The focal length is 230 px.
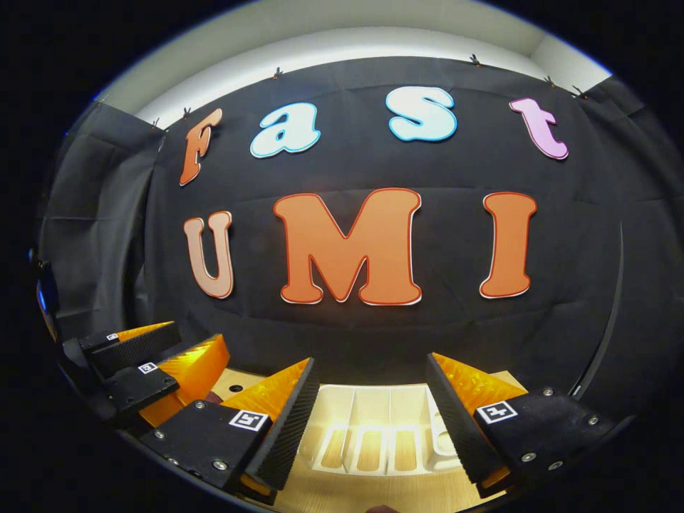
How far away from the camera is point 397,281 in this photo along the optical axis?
52.7 cm

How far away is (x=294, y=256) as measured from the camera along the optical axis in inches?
22.34

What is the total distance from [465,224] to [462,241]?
0.048 m

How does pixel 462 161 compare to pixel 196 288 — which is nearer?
pixel 462 161

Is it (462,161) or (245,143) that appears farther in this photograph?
(245,143)

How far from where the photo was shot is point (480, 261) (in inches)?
19.22

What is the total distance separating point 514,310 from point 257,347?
0.806 meters

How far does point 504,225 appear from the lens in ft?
1.512

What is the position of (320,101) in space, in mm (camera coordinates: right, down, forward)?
(-79, -546, 555)

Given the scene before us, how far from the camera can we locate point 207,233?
63.5 centimetres

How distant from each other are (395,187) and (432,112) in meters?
0.296

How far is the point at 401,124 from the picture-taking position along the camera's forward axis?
0.502m

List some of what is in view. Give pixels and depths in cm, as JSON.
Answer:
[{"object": "white slotted plastic bookshelf", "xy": [370, 427], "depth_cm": 43.1}]

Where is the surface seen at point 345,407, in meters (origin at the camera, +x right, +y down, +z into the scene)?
(-0.002, 0.418, 0.444)

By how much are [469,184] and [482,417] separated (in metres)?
0.560

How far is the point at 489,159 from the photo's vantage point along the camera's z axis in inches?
17.85

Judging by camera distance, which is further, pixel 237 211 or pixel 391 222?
pixel 237 211

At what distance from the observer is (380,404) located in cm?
42.8
